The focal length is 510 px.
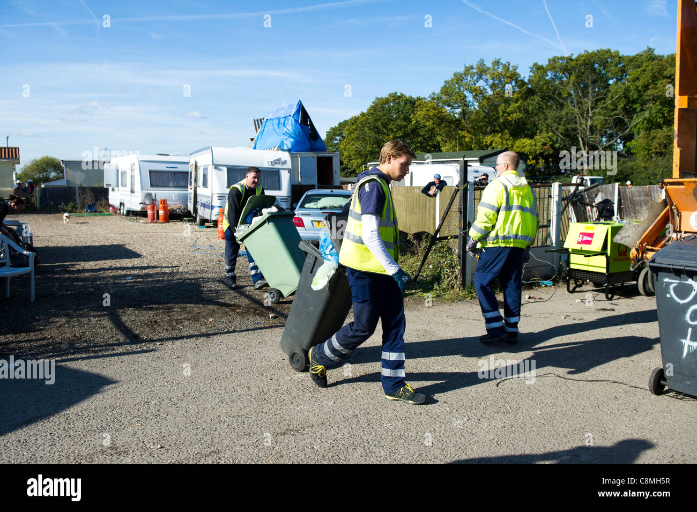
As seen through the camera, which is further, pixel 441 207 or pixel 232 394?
pixel 441 207

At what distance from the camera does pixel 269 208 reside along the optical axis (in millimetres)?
7766

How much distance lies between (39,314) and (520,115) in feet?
119

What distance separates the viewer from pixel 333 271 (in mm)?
4145

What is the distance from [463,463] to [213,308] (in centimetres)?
447

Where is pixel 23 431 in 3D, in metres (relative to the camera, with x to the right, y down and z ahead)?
(-2.10, 1.13, 3.32)

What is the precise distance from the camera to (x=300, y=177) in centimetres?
1869

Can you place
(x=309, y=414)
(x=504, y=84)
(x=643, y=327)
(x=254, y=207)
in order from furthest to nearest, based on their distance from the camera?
(x=504, y=84) > (x=254, y=207) > (x=643, y=327) > (x=309, y=414)

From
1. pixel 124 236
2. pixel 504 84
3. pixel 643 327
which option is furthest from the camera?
pixel 504 84

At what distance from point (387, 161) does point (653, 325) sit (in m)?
4.34

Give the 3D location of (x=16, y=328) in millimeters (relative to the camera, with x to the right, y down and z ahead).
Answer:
(-3568, 778, 5531)

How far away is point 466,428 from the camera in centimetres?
348

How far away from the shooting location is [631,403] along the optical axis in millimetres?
3887

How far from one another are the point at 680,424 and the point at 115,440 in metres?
3.75

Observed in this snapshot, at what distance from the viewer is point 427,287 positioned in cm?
786

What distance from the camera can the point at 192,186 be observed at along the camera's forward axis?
18906mm

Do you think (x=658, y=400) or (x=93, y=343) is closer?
(x=658, y=400)

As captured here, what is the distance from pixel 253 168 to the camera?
766cm

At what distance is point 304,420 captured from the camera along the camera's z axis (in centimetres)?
356

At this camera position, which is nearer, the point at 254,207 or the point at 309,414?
the point at 309,414

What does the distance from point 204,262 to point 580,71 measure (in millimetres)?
43059

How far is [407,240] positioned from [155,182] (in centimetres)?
1372

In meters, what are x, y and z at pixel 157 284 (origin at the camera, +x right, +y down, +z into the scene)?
(-2.95, 0.44, 7.97)
